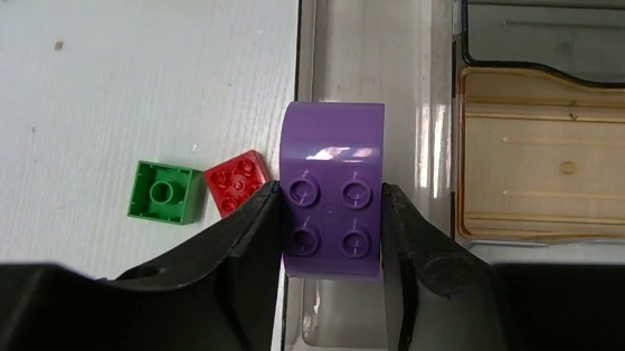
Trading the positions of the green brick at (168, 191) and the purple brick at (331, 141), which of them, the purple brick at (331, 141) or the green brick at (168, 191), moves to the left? the purple brick
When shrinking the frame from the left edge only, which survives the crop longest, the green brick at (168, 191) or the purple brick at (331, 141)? the purple brick
